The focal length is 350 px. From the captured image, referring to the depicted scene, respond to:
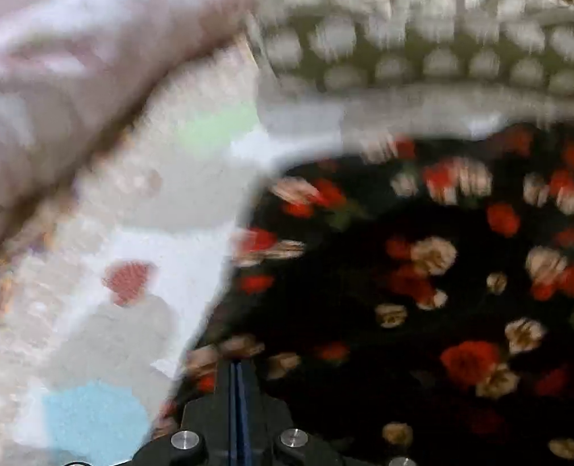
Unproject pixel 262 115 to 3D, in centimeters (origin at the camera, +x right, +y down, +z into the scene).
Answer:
(-2.3, -12.8, 36.6)

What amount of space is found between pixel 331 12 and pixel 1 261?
1.543ft

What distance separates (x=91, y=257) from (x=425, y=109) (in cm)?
35.2

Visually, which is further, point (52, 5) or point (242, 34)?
point (242, 34)

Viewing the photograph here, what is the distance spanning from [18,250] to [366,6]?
47.9 centimetres

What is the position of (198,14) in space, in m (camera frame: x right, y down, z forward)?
(-0.126, -0.368, 0.485)

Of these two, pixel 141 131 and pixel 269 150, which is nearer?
pixel 269 150

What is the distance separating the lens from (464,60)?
0.291m

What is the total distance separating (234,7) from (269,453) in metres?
0.705

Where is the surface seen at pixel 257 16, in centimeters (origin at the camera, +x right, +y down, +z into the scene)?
(-2.0, -22.6, 31.1)

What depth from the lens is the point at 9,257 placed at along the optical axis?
0.325 m

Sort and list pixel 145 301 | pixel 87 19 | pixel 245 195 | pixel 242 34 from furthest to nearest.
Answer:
pixel 242 34, pixel 87 19, pixel 245 195, pixel 145 301

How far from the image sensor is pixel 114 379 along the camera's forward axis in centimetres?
19.8

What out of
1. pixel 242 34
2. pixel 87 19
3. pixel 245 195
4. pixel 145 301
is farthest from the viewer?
pixel 242 34

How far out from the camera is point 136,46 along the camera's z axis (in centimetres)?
39.6

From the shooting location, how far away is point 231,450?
0.233 feet

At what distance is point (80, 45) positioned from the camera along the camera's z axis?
32.7cm

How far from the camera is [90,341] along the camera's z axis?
0.720ft

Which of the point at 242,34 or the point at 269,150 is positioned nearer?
the point at 269,150

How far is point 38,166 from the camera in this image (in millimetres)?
347

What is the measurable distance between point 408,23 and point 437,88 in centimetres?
7.6

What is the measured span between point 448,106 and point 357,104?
95 mm

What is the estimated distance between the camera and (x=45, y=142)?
336 mm
